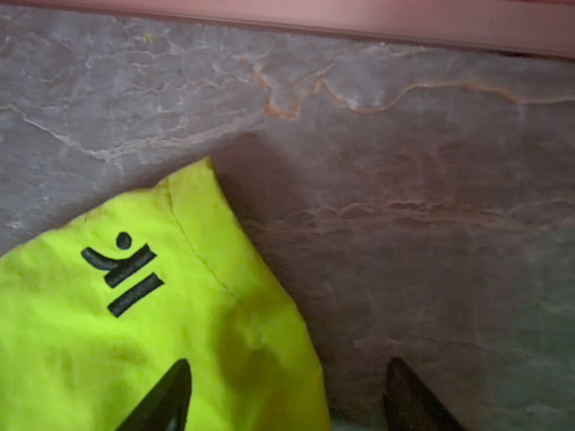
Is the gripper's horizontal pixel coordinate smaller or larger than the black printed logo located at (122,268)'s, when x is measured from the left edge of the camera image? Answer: Larger
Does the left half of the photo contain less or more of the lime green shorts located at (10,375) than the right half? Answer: More
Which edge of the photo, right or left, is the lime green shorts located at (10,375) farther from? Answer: Right
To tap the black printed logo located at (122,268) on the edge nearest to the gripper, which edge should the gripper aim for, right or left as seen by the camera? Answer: Right
